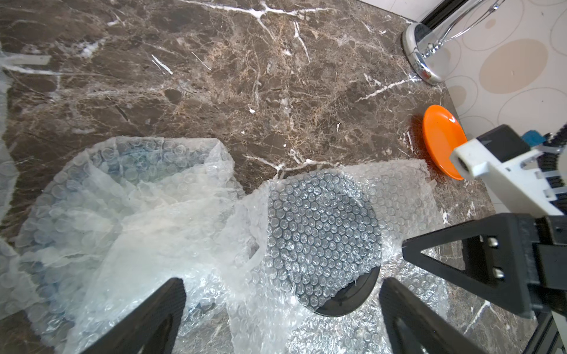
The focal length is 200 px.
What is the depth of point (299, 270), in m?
0.202
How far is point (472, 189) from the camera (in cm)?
43.5
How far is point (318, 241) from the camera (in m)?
0.219
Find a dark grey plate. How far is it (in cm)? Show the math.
Position in the image: (346, 303)
Opposite edges: (345, 287), (360, 306)
Span in pixels = sqrt((360 - 345)**2 + (306 - 287)**2) = 24 px
Real span ~ 2.5 cm
Depth = focal length * real span / span in pixels = 200 * 2.5 / 24 = 20.8 cm
